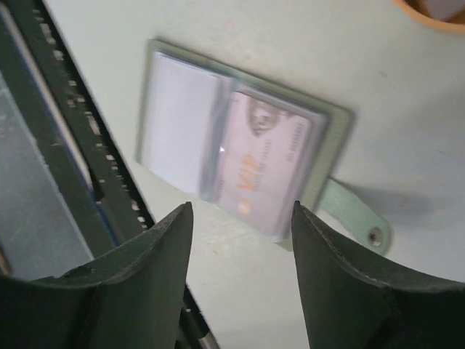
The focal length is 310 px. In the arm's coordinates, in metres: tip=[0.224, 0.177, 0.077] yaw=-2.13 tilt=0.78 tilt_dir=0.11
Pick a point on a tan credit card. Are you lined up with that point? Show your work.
Tan credit card: pixel (266, 131)
Where the gripper would land, going straight down: (288, 179)
Error right in the picture ≈ -0.017 m
Error up in the picture ≈ 0.029 m
Picture right, in the arm's axes = (cos(yaw), sin(yaw)) = (cos(-2.13), sin(-2.13)) = (-0.531, -0.848)
Picture up, in the arm's axes = (-sin(yaw), cos(yaw)) = (0.848, -0.531)
Move = error right * picture right + error up * picture up = -0.017 * (-0.531, -0.848) + 0.029 * (0.848, -0.531) = (0.034, -0.001) m
Goal = tip + move = (0.224, 0.177) + (0.034, -0.001) = (0.258, 0.176) m
Length of the move = sqrt(0.034^2 + (-0.001)^2) = 0.034 m
Lined up (within 0.02 m)? 0.034 >= 0.02, so no
